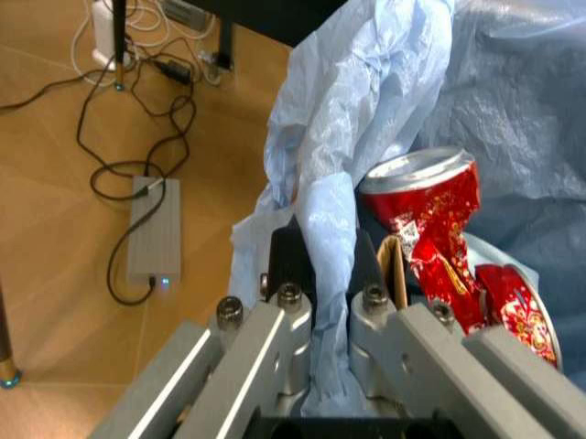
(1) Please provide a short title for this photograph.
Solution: Robot Gripper Grasping a Plastic Bag
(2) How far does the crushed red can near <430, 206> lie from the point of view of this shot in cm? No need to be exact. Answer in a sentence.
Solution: The distance from the camera to the crushed red can near <430, 206> is 14 centimeters.
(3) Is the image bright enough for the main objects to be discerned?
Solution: Yes, the lighting is sufficient for the main objects to be discerned clearly.
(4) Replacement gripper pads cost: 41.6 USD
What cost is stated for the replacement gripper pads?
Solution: The stated cost of the replacement gripper pads is 41.6 USD.
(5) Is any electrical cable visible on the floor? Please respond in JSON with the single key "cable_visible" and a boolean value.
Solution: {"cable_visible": true}
